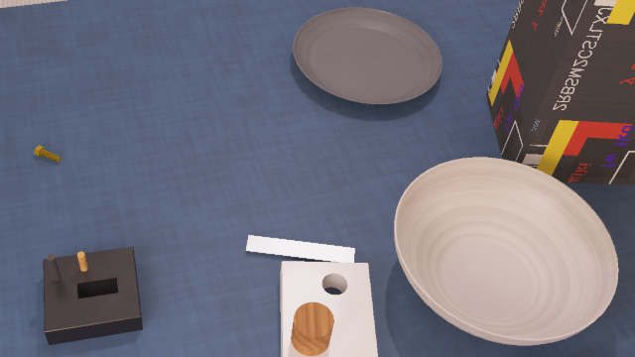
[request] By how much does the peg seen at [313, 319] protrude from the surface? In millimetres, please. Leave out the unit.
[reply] 24
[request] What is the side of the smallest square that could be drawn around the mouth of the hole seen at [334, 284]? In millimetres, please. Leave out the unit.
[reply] 18
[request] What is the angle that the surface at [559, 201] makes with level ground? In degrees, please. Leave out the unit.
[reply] 63
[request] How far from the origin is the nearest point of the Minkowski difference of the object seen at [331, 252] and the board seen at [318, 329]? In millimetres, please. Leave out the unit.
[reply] 8
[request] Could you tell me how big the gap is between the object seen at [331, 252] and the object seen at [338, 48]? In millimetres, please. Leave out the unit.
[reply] 150
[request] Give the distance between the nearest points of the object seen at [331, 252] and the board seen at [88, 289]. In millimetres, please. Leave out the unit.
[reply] 80
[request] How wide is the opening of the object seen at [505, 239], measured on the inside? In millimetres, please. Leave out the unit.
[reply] 155
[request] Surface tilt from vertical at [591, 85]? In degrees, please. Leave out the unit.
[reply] 0
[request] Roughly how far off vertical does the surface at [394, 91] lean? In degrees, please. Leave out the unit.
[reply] 89
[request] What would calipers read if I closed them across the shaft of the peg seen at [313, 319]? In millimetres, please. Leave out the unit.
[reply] 26
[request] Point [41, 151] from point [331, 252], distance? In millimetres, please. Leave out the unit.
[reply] 246
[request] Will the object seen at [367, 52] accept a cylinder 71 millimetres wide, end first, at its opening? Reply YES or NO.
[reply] YES
